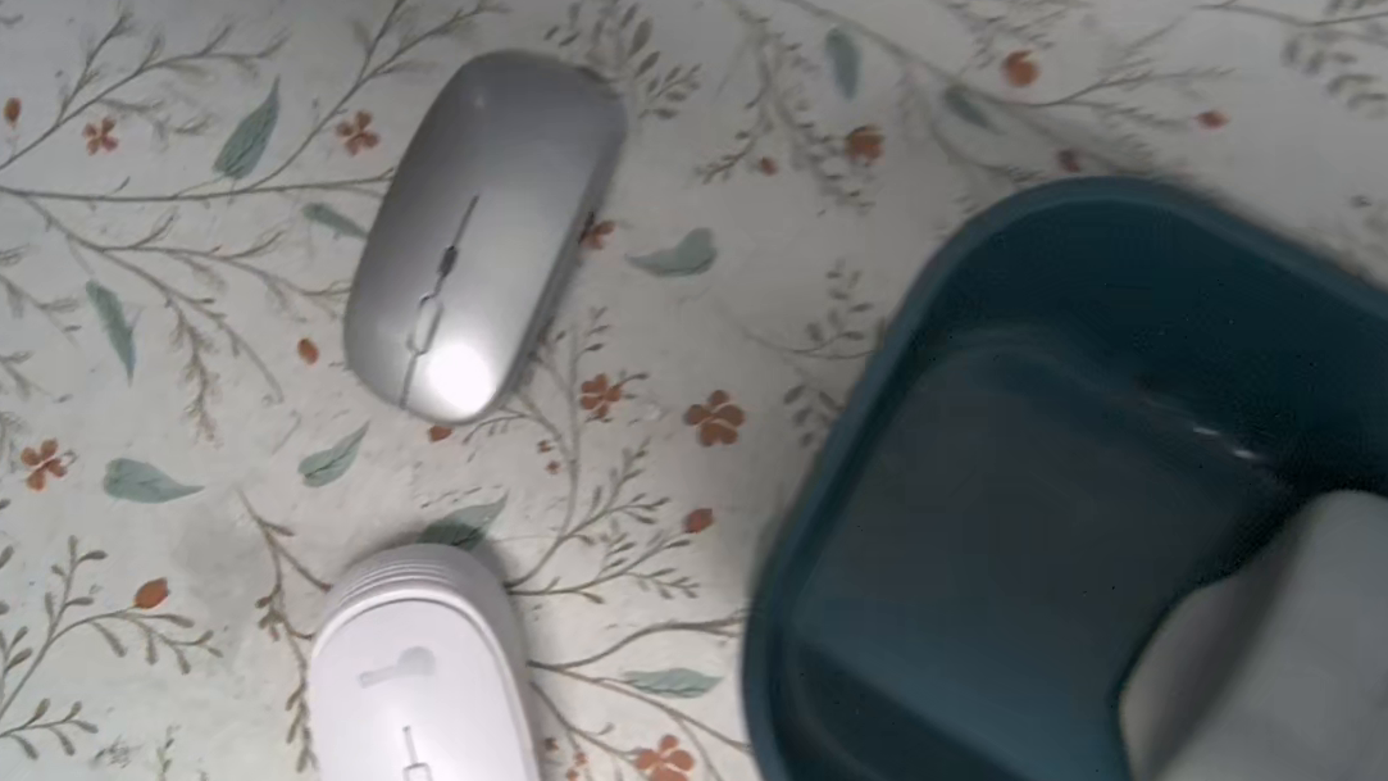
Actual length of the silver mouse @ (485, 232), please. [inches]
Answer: 4.3 inches
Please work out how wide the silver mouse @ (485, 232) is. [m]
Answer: 0.059 meters
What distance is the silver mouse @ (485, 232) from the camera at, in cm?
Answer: 24.4 centimeters
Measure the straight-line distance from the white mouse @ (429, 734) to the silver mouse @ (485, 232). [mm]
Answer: 129 millimeters
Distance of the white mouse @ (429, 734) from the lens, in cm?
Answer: 22.3 centimeters
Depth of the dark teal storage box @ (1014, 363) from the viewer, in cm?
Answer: 25.5 centimeters
